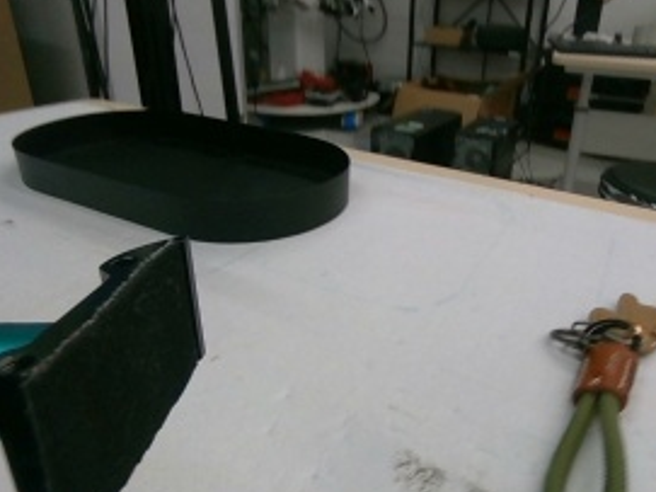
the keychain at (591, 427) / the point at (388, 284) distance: 13.2 centimeters
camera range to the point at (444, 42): 292.3 centimeters
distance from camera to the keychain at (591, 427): 19.8 centimeters
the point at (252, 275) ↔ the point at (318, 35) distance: 306.5 centimeters
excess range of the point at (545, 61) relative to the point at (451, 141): 67.5 centimeters
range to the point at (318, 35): 310.5 centimeters
